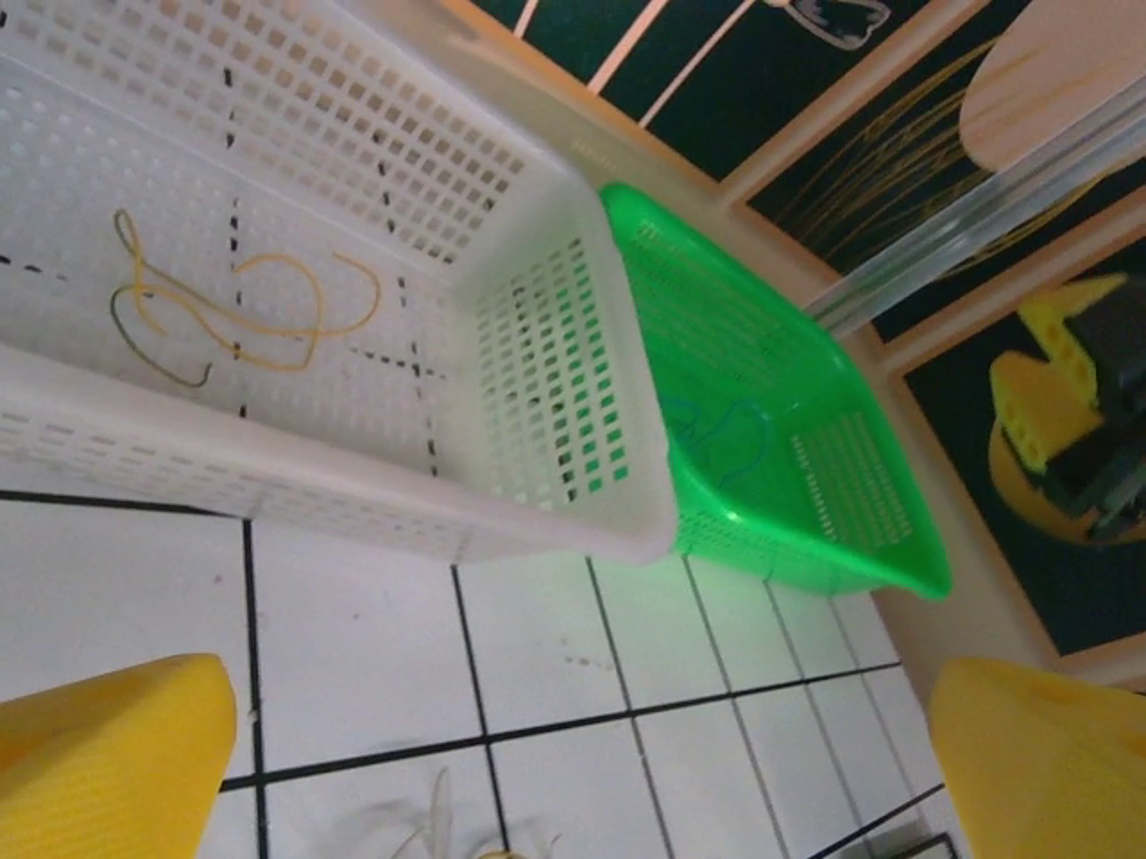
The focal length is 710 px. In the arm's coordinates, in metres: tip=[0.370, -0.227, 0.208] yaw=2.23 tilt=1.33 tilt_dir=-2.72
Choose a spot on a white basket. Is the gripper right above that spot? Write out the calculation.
White basket: at (538, 358)
Going straight down, the gripper lands: below the image
Error right in the image ≈ 0.093 m
Error up in the image ≈ 0.258 m
Image right, in the arm's axes = (cos(yaw), sin(yaw)) = (cos(2.23), sin(2.23)) = (-0.612, 0.790)
Image up, in the arm's axes = (-sin(yaw), cos(yaw)) = (-0.790, -0.612)
Move = error right × image right + error up × image up = 0.093 × (-0.612, 0.790) + 0.258 × (-0.790, -0.612) = (-0.261, -0.084) m
New position = tip + move = (0.370, -0.227) + (-0.261, -0.084) = (0.109, -0.311) m
Distance to move = √((-0.261)² + (-0.084)²) = 0.274 m
Lined up (within 0.02 m)? 0.274 ≥ 0.02, so no
